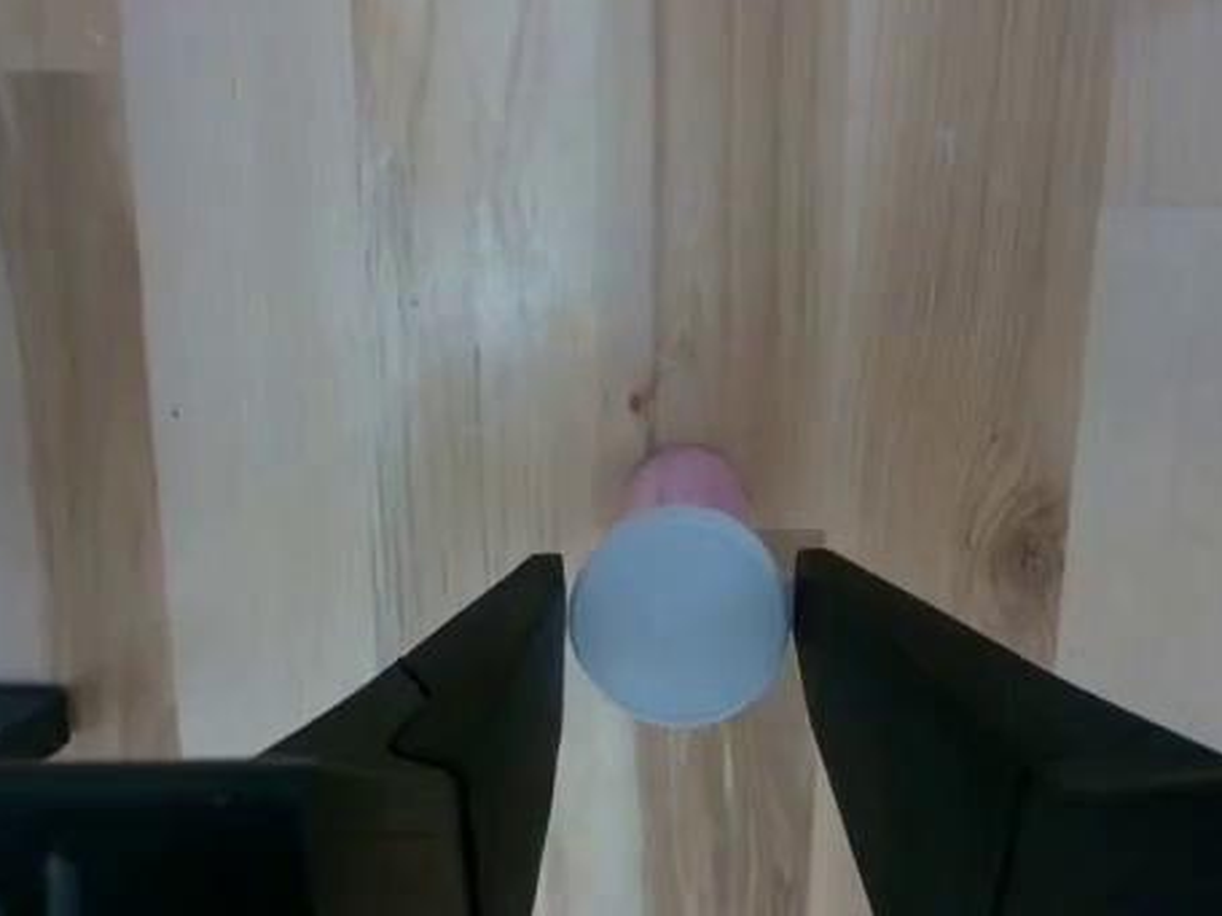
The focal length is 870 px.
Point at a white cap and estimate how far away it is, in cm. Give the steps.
Location: (678, 611)
Endpoints: (679, 506), (679, 726)
Apparent size = 726 - 506 = 220 px
Real size ≈ 2.7 cm
Distance = focal length · real size / apparent size = 870 · 2.7 / 220 = 10.7 cm
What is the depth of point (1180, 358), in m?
0.151
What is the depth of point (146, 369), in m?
0.169
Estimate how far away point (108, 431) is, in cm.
17.2
